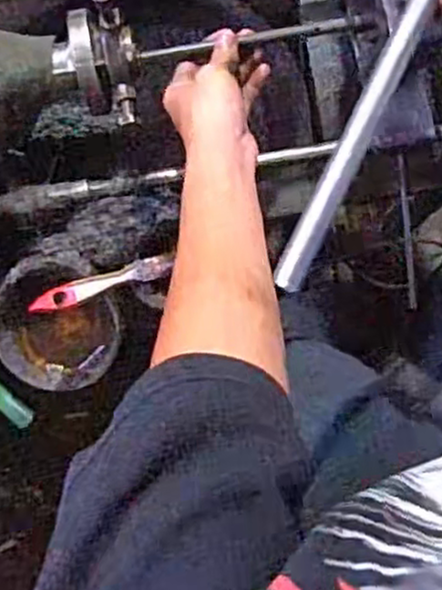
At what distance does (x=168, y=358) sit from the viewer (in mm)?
425

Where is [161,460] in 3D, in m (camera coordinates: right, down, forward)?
(-0.029, 0.079, 0.377)

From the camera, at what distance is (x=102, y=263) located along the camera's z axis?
66.2cm

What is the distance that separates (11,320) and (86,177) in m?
0.154

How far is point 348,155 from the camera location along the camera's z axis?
1.416 feet

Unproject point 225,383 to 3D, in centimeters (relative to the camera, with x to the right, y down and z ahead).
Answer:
(0.3, 4.6, 40.9)

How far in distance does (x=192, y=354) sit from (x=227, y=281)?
0.051m

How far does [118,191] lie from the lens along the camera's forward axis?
25.01 inches

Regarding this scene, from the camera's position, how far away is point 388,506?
34.8 centimetres

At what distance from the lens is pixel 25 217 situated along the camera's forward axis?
635 millimetres

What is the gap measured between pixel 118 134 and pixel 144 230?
9.2 cm

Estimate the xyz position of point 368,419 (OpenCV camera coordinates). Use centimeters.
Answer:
(11.7, 9.5, 58.1)

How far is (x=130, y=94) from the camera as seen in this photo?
1.867 feet

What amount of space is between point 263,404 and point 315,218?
115 millimetres

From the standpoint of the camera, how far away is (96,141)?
0.608m

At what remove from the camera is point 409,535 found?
0.326 meters
